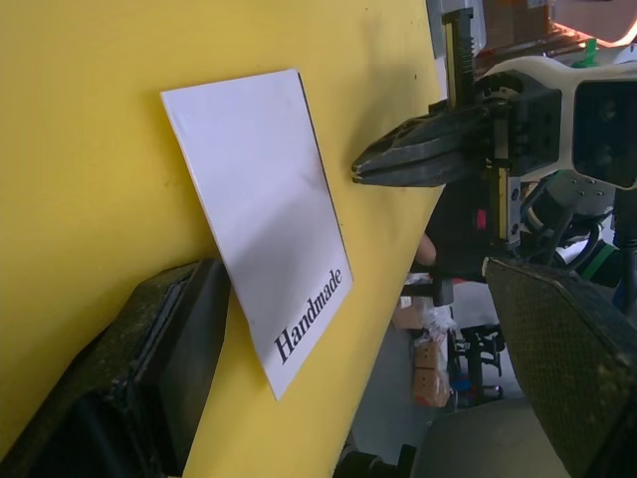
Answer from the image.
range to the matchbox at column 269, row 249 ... 4.3 inches.
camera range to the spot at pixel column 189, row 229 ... 3.8 inches.
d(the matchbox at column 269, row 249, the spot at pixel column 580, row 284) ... 2.8 inches.
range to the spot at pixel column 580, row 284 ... 2.9 inches.
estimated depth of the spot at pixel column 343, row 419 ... 6.2 inches.
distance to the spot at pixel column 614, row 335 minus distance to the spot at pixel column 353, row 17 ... -5.6 inches.
